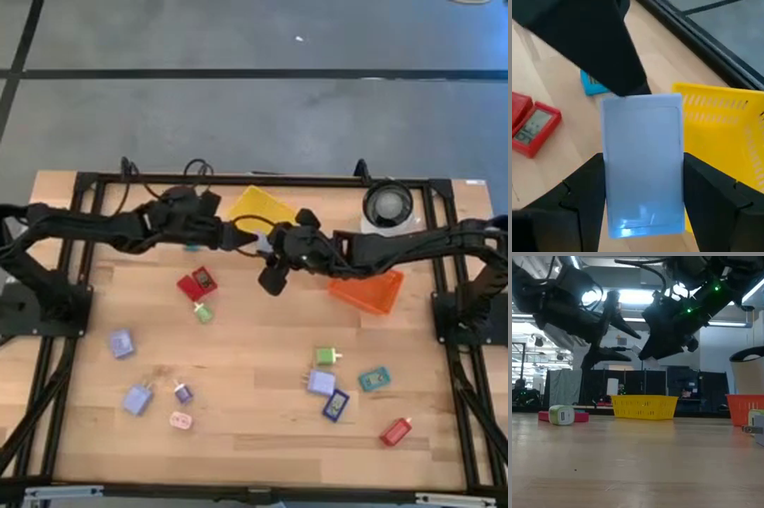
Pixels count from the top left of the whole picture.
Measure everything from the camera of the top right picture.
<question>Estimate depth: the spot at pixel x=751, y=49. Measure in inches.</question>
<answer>74.6 inches</answer>
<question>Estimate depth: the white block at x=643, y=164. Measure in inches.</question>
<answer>3.7 inches</answer>
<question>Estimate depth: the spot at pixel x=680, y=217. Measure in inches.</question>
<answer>3.9 inches</answer>
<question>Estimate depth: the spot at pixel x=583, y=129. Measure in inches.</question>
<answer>10.6 inches</answer>
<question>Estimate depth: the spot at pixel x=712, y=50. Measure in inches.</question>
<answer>14.4 inches</answer>
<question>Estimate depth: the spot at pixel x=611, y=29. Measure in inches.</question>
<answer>2.8 inches</answer>
